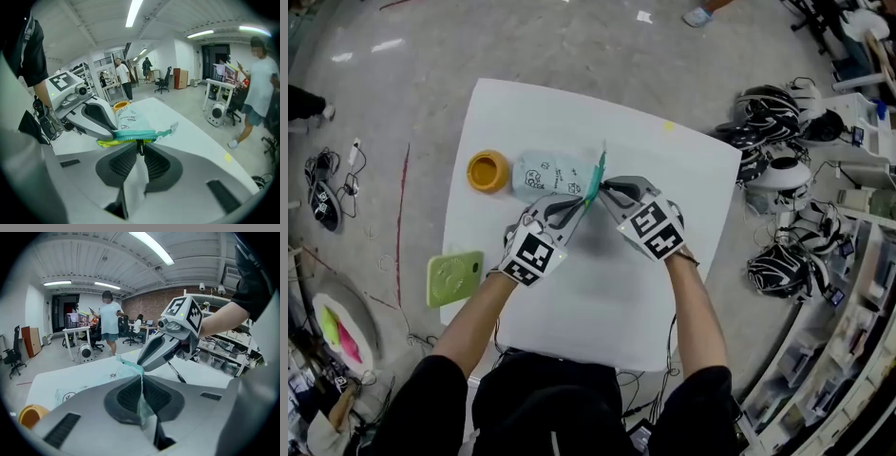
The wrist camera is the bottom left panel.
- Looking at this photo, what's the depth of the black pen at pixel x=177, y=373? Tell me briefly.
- 0.24 meters from the camera.
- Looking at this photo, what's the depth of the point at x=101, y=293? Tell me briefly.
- 3.19 meters from the camera.
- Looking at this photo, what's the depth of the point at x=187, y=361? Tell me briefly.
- 0.34 meters from the camera.
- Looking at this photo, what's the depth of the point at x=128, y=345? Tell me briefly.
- 2.55 meters from the camera.
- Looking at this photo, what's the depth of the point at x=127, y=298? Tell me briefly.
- 3.96 meters from the camera.
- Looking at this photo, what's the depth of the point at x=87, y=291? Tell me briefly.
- 2.60 meters from the camera.
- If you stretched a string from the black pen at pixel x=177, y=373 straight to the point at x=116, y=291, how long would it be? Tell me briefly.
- About 4.78 meters apart.
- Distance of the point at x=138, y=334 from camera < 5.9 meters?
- yep
